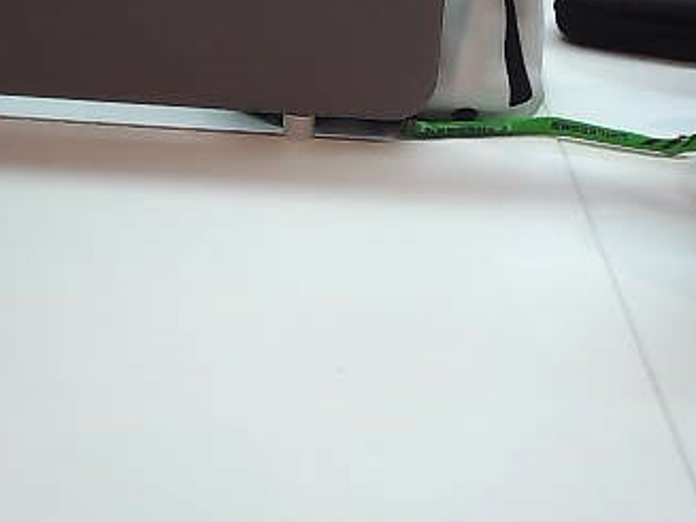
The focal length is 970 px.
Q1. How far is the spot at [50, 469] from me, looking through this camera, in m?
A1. 0.37 m.

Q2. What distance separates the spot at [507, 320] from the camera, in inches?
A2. 19 in.

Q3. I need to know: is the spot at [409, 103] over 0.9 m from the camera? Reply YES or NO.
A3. NO.

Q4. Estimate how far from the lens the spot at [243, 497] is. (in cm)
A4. 36 cm.

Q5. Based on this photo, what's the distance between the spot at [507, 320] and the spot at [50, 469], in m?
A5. 0.23 m.

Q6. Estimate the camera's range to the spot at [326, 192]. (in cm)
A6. 63 cm.

